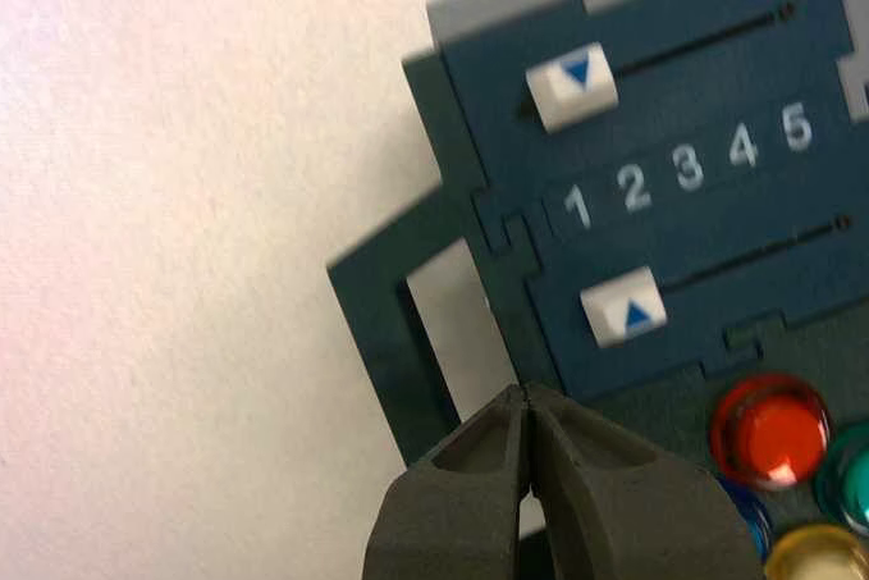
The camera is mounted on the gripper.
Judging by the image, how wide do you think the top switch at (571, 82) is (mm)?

18 mm.

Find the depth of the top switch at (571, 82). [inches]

5.0 in.

